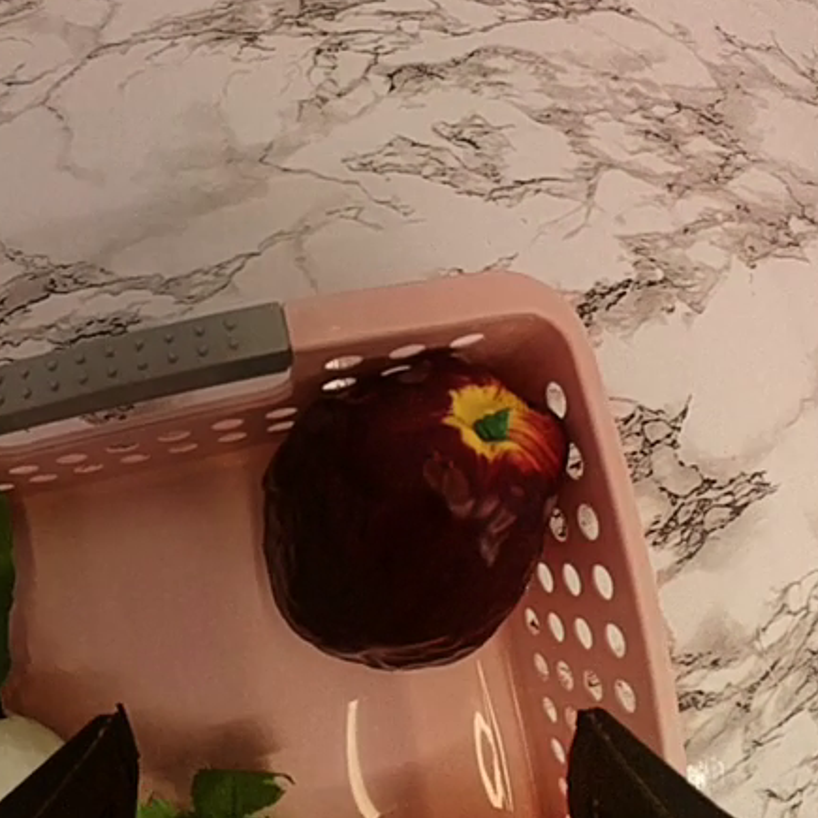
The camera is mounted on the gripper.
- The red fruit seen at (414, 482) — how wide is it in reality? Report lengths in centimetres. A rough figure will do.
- around 6 centimeters
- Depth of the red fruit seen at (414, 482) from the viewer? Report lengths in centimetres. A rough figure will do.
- around 12 centimeters
